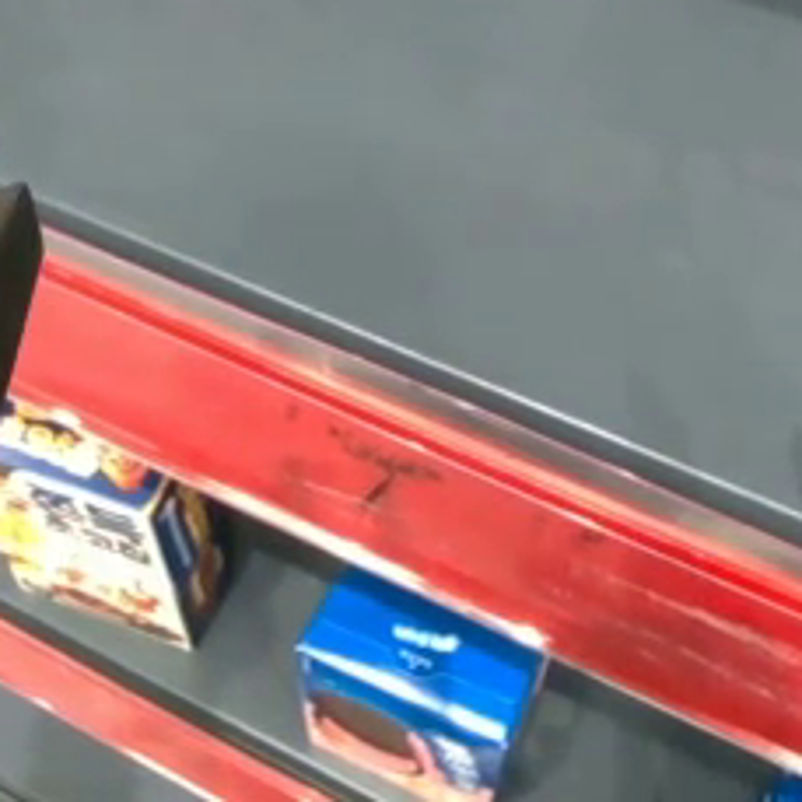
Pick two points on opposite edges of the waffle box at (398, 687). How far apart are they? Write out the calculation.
Physical span ~ 9.4 cm
Opposite edges: (301, 641), (513, 741)
Span in pixels = sqrt((513 - 301)**2 + (741 - 641)**2) = 234 px
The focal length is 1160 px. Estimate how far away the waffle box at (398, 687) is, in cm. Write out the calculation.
Distance from the camera = focal length * physical span / span in pixels = 1160 * 9.4 / 234 = 46.6 cm
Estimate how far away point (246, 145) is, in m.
0.283
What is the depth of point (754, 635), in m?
0.243
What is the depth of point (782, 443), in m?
0.244
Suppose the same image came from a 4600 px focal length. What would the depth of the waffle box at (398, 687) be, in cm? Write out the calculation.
Distance from the camera = focal length * physical span / span in pixels = 4600 * 9.4 / 234 = 184.8 cm
